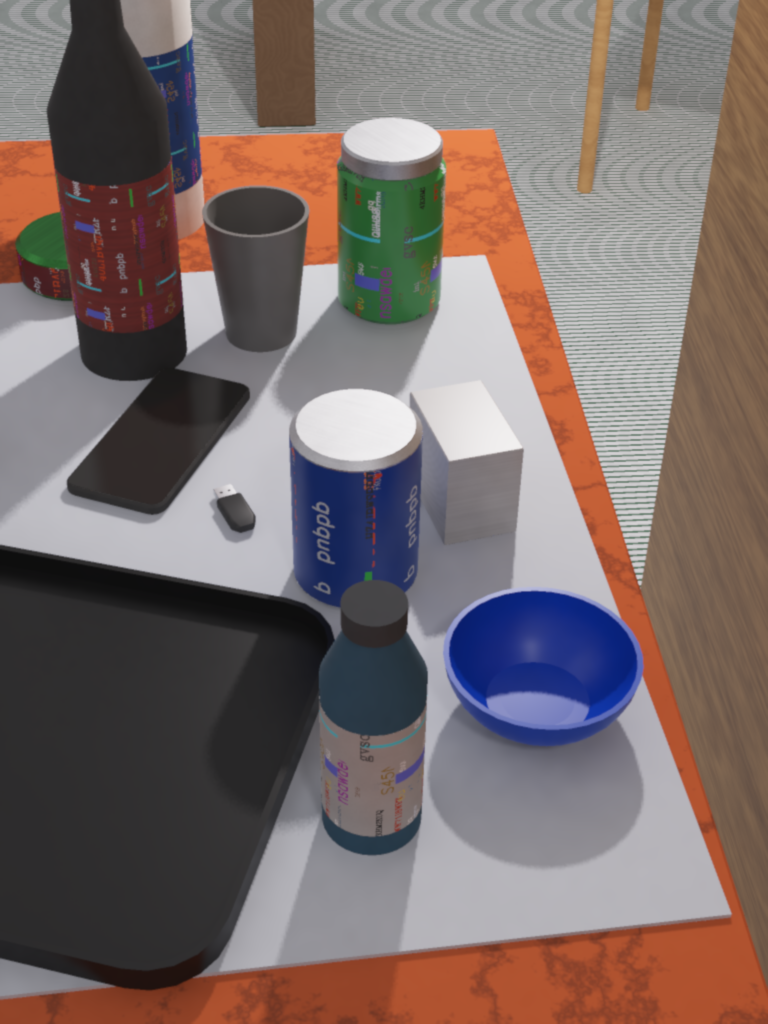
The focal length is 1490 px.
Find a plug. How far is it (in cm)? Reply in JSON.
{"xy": [234, 509], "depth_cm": 92.0}
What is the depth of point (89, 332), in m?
1.024
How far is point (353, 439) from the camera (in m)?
0.809
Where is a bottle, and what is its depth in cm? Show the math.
Location: (372, 723)
Edge pixels: (320, 717), (425, 717)
Span in pixels = 425 - 320 = 105 px
Real span ~ 4.8 cm
Distance = focal length * real span / span in pixels = 1490 * 4.8 / 105 = 68.1 cm
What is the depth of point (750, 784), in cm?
137.9
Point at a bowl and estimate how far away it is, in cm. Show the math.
Location: (542, 665)
Edge pixels: (445, 666), (642, 666)
Span in pixels = 642 - 445 = 197 px
Real span ~ 10.3 cm
Distance = focal length * real span / span in pixels = 1490 * 10.3 / 197 = 77.9 cm
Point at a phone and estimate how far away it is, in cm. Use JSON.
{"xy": [159, 441], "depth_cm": 97.3}
